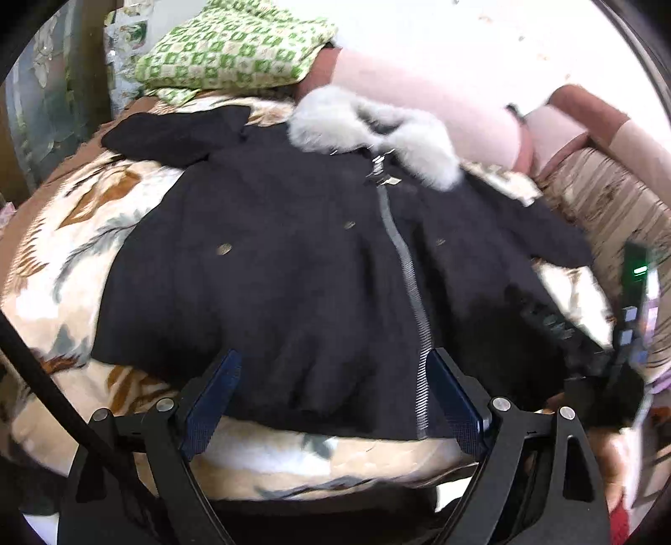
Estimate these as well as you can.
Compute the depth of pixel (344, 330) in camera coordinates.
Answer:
Its depth is about 0.18 meters.
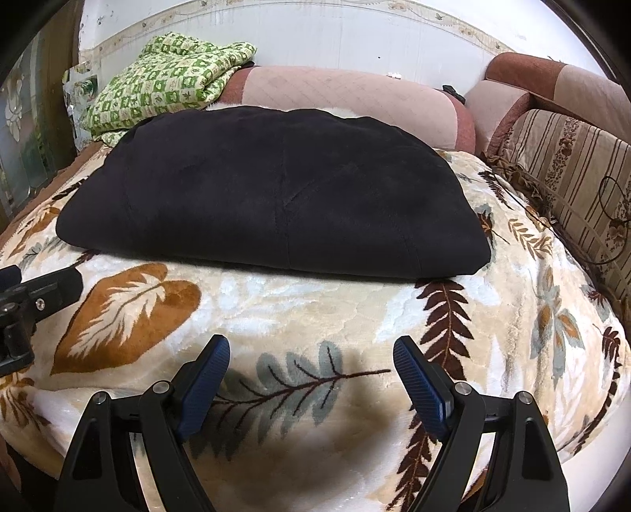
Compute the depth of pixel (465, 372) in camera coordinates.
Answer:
Its depth is about 0.14 meters.
